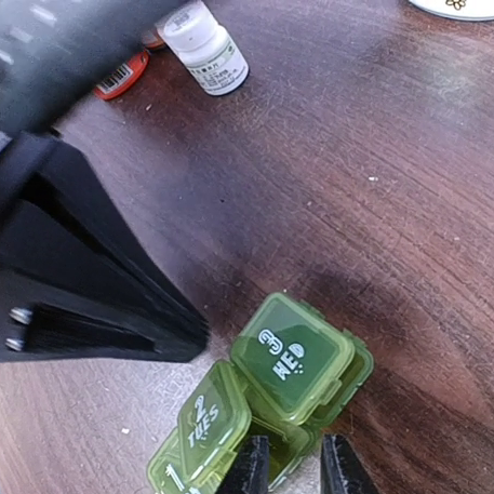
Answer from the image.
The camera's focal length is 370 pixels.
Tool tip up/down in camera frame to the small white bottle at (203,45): Up
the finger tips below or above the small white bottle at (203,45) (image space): Below
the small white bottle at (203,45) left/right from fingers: Left 4.5 centimetres
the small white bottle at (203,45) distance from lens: 16.3 centimetres
